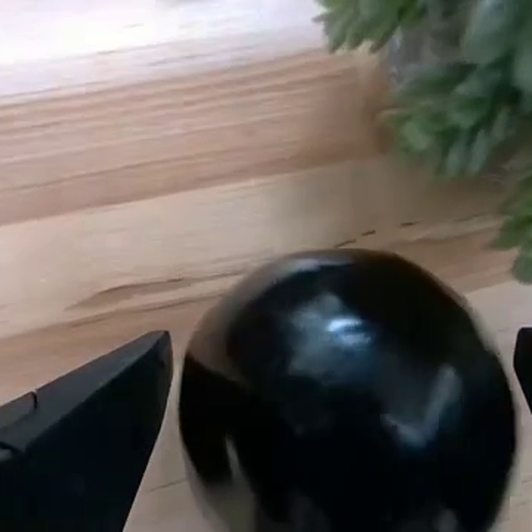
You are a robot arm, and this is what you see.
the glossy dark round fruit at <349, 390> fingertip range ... 1.3 inches.
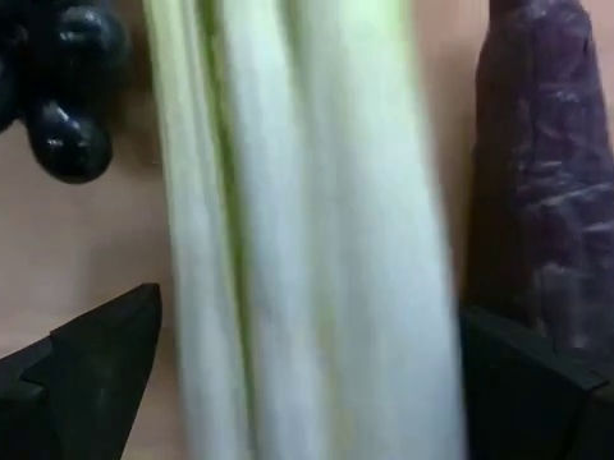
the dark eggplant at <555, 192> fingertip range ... 2.5 inches.
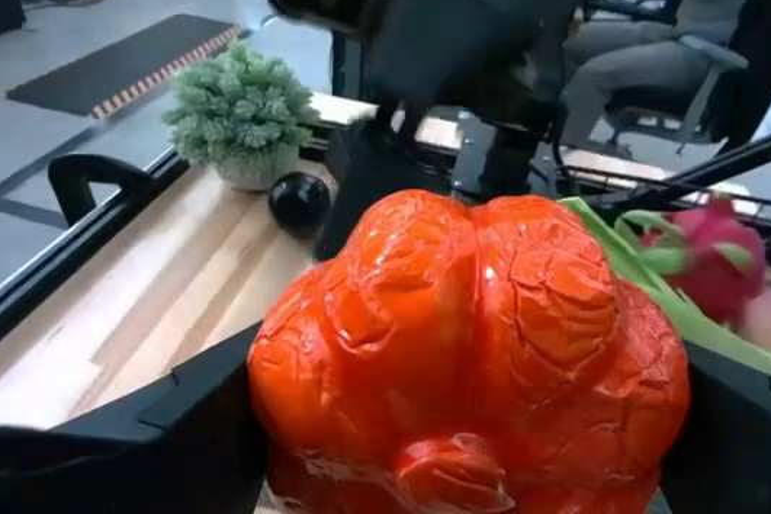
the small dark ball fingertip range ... 14.6 inches.
